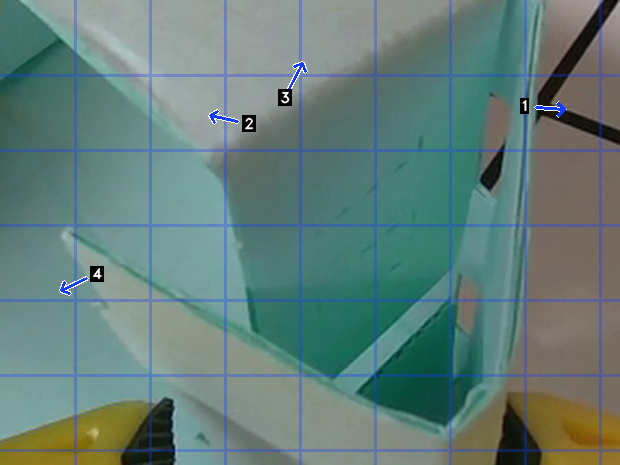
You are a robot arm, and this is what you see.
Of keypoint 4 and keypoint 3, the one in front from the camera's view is keypoint 3.
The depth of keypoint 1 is 7 inches.
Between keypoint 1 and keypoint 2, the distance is 6 inches.
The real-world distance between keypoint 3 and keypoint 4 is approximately 6 inches.
